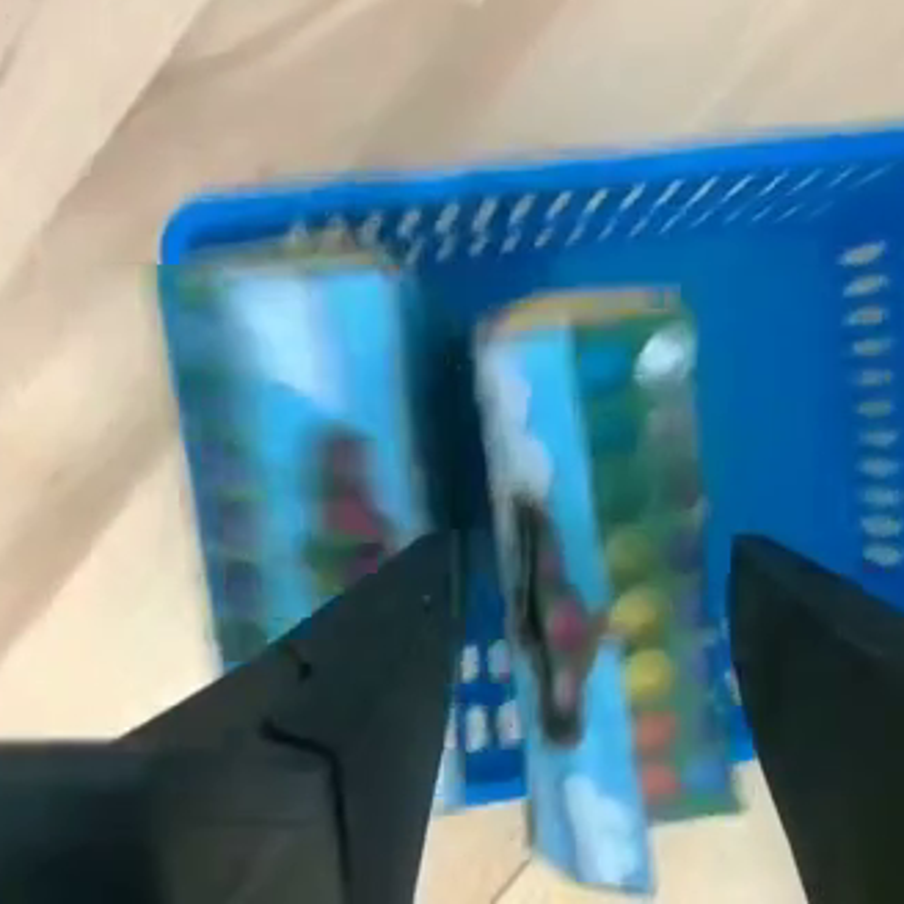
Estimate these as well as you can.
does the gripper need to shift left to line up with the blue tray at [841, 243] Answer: No
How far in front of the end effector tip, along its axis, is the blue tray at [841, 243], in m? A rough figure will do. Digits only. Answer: 0.12
